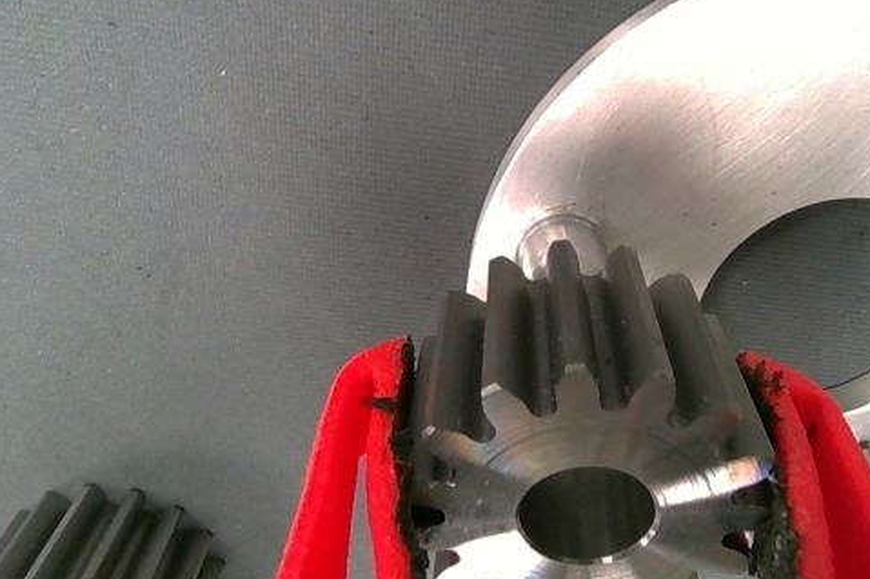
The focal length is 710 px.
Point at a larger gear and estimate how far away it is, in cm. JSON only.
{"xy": [594, 447], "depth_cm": 7.4}
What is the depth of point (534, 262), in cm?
11.9
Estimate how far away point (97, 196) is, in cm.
12.5
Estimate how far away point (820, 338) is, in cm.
14.5
